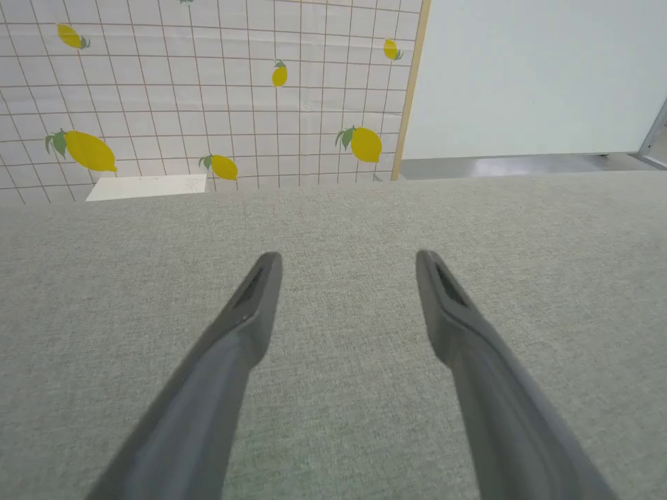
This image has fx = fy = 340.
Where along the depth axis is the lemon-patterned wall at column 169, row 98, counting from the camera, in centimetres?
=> around 65 centimetres
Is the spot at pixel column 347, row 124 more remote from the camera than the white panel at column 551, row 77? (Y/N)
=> N
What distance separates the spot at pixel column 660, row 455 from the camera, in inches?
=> around 5 inches
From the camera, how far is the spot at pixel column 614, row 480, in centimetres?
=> around 12 centimetres
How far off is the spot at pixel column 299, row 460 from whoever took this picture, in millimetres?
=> around 126 millimetres
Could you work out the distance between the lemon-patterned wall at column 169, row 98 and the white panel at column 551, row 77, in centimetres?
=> around 113 centimetres
